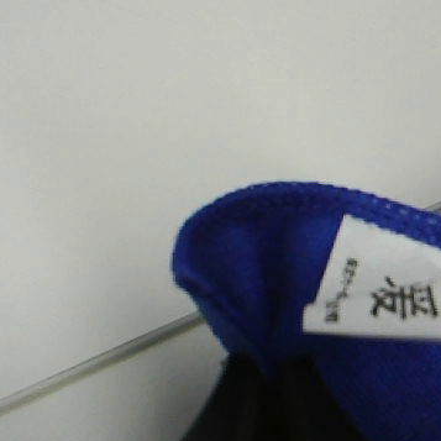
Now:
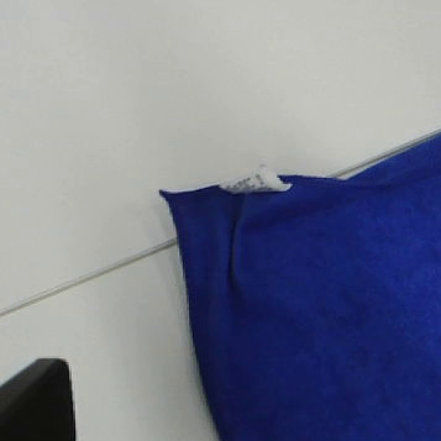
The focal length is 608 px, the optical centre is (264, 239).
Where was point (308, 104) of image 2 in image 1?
[359, 102]
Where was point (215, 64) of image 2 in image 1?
[194, 51]
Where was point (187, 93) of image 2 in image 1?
[144, 94]
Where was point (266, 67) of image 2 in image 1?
[281, 50]
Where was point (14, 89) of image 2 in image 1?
out of view
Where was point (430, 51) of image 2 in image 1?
out of view
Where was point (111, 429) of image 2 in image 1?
out of view
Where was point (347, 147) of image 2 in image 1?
out of view
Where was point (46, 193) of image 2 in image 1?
out of view
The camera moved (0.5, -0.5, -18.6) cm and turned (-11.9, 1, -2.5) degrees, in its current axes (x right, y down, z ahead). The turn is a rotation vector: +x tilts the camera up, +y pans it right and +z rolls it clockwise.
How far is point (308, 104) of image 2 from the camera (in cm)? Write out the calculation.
Same point in image 1: (359, 102)
Lens distortion: small
Without the rotation = (359, 102) rotated by (11.9, -1, 2.5) degrees = (364, -34)
Disparity in y = -34 - 104 = -138 px
Pixels from centre = -34 - 239 = -273 px
Depth = (focal length * move down - pixels from centre * move ahead) / disparity = (608 * (-0.5) - (-273) * (-18.6)) / (-138) = (-304 - 5077.8) / (-138) = -5381.8 / (-138) = 39.0 cm
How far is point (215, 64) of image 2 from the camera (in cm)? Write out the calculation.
Same point in image 1: (194, 51)
Lens distortion: small
Without the rotation = (194, 51) rotated by (11.9, -1, 2.5) degrees = (188, -103)
Disparity in y = -103 - 64 = -167 px
Pixels from centre = -103 - 239 = -342 px
Depth = (focal length * move down - pixels from centre * move ahead) / disparity = (608 * (-0.5) - (-342) * (-18.6)) / (-167) = (-304 - 6361.2) / (-167) = -6665.2 / (-167) = 39.9 cm
